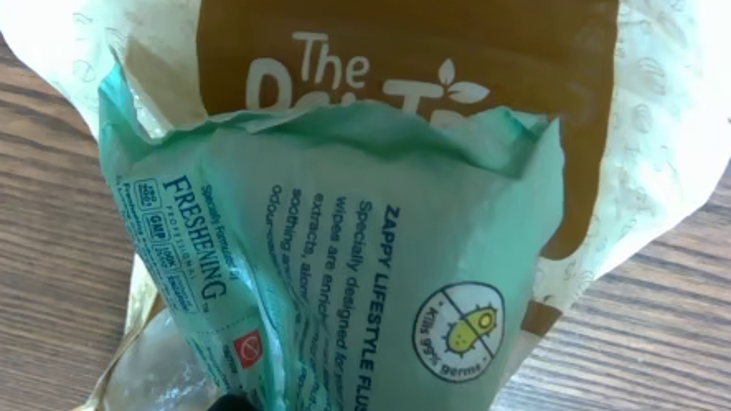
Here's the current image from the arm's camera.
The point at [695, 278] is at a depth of 135 mm.
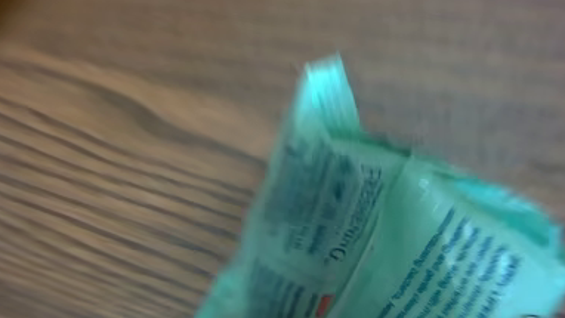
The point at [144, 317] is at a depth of 137 mm.
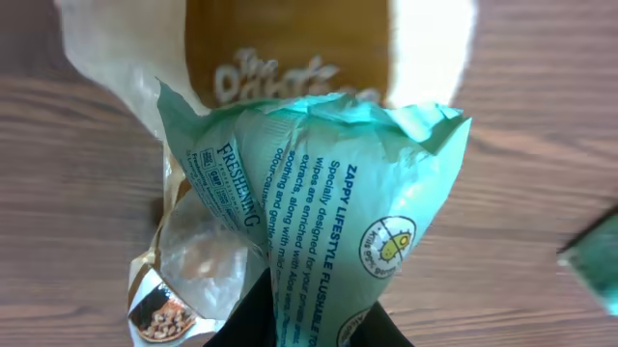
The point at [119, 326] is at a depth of 237 mm.
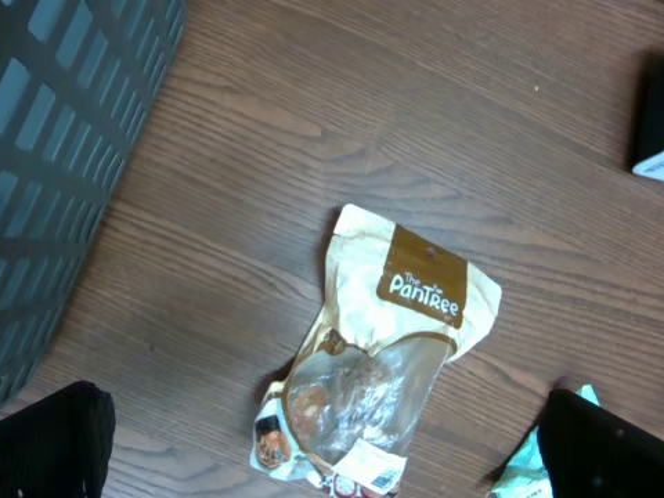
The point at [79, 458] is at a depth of 86 mm.
